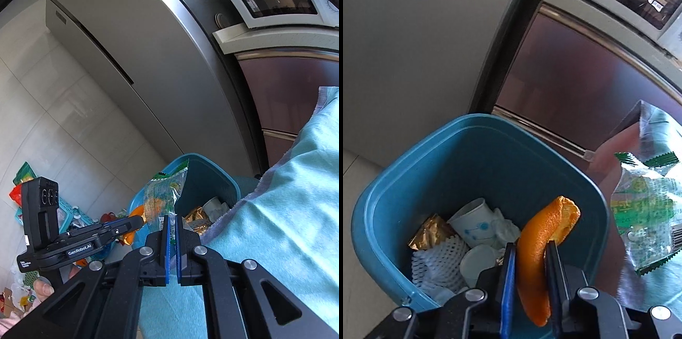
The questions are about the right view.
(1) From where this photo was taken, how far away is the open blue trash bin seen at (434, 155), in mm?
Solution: Approximately 232 millimeters.
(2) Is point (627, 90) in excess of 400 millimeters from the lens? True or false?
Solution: True.
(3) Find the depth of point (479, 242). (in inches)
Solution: Approximately 12.4 inches.
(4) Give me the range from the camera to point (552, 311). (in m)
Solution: Approximately 0.074 meters.
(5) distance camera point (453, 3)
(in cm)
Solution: Approximately 40.6 centimeters.
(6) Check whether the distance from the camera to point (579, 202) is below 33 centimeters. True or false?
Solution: True.
